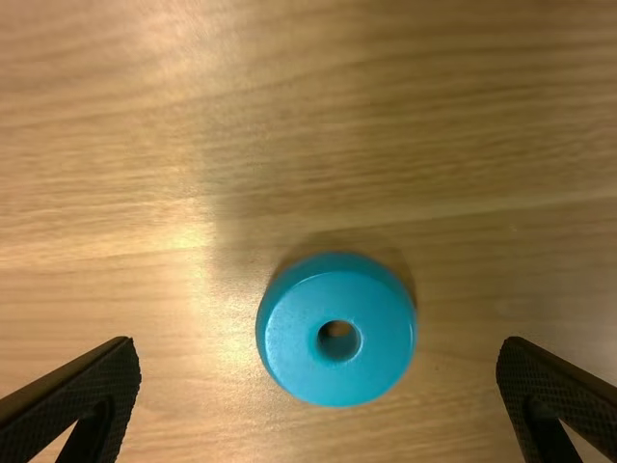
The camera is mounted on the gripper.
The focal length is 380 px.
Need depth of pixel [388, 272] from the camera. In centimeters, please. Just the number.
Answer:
14.9
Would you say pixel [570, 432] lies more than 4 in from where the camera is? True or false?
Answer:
True.
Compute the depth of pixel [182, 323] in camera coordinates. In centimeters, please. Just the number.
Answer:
16.0
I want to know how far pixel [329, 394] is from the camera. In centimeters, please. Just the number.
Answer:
14.5
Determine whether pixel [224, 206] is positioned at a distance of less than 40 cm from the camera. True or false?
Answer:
True.
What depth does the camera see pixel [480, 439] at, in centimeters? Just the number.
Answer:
17.3
